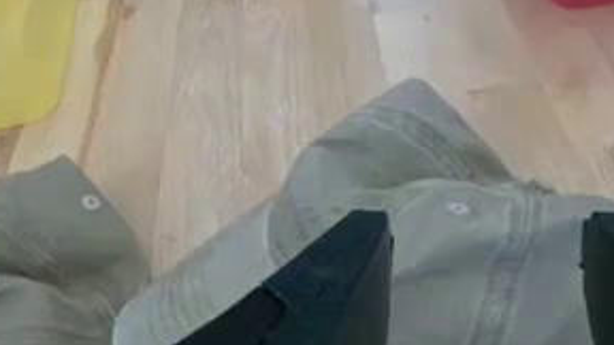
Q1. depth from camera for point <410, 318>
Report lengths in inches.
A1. I'd say 11.0in.

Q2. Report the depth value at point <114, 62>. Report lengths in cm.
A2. Estimated at 50.7cm.

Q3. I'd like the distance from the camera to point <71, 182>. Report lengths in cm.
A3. Maybe 37.3cm.

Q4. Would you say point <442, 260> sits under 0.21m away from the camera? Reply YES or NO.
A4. NO

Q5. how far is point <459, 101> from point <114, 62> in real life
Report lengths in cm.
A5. I'd say 24.8cm.

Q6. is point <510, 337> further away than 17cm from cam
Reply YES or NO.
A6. YES

